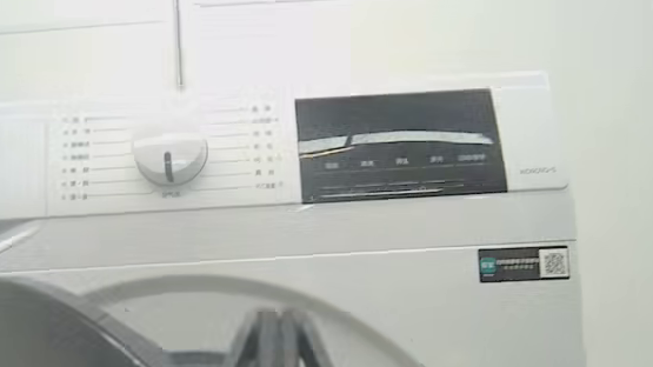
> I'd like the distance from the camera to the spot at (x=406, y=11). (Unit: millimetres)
1052 millimetres.
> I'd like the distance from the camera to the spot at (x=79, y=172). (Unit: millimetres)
372 millimetres.
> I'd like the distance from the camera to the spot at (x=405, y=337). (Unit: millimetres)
391 millimetres.
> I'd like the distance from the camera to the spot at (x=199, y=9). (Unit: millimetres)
996 millimetres.
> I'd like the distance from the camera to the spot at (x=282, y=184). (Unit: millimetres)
379 millimetres.
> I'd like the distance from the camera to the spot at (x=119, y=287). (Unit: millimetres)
377 millimetres.
